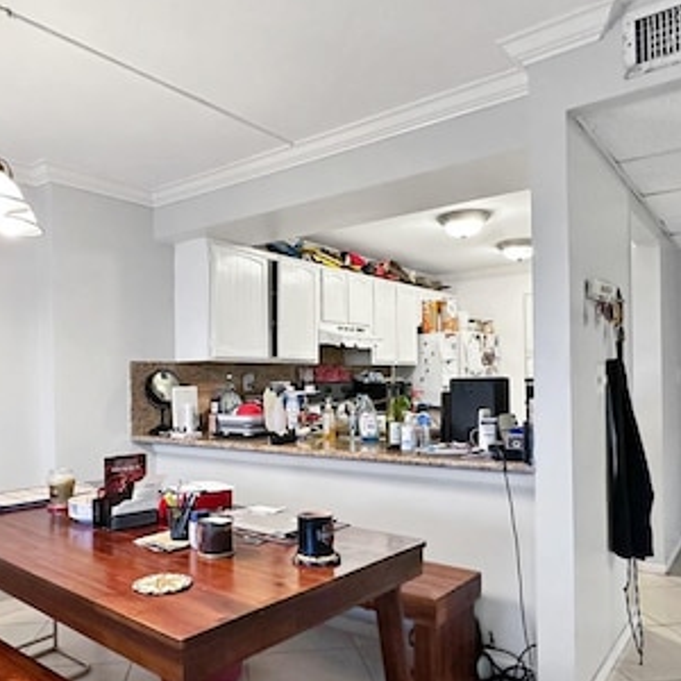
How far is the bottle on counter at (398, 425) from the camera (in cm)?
313.7
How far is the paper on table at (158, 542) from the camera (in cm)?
177.2
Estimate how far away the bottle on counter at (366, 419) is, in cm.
318.2
